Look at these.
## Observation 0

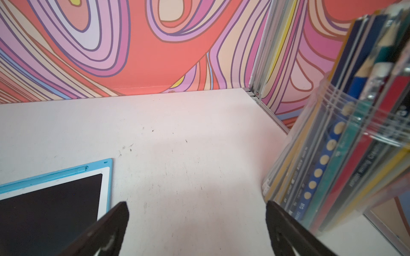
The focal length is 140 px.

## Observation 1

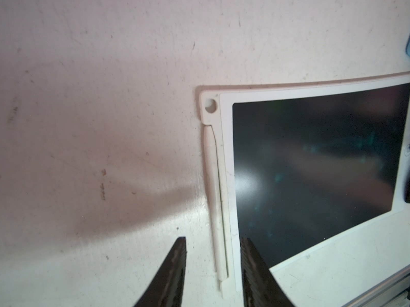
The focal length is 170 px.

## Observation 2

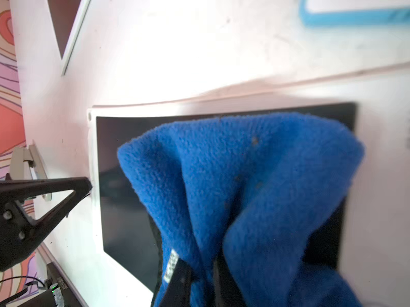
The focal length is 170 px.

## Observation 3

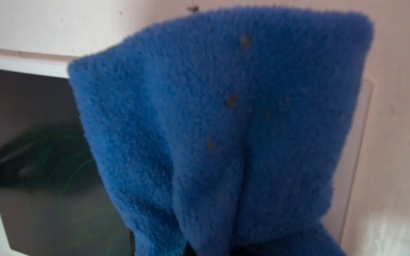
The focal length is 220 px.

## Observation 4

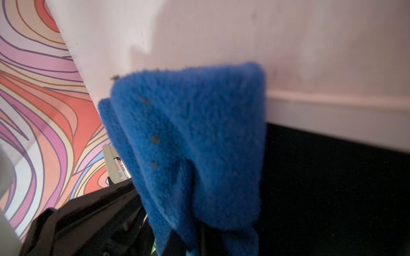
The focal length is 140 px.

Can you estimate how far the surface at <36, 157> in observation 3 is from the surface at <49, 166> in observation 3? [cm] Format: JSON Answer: {"result_cm": 1.2}
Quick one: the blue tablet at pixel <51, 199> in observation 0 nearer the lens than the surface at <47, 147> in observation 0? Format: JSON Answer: {"result": true}
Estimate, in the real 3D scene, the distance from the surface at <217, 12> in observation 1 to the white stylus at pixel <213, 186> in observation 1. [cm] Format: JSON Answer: {"result_cm": 10.4}
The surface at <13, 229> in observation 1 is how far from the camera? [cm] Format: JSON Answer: {"result_cm": 9.5}
